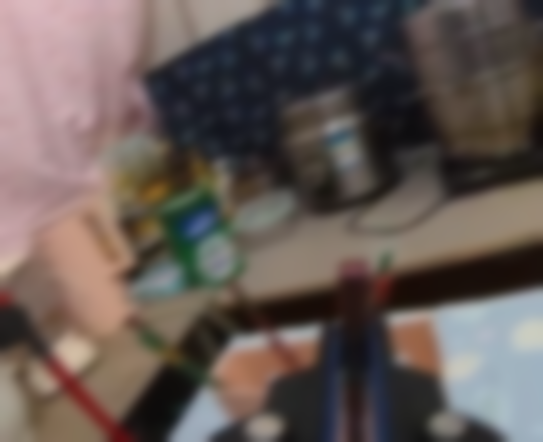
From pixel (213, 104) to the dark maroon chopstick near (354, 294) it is 133.1cm.
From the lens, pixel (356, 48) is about 115.0cm away.
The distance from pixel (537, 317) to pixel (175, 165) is 105.6cm.
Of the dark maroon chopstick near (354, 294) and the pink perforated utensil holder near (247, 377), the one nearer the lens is the dark maroon chopstick.
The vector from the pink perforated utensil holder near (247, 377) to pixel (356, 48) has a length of 97.4cm.
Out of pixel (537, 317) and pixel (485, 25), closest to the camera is pixel (537, 317).
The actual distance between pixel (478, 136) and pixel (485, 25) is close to 21.4cm.
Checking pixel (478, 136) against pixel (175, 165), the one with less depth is pixel (478, 136).
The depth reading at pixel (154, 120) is 146.0cm.
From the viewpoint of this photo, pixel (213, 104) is 137.2cm away.
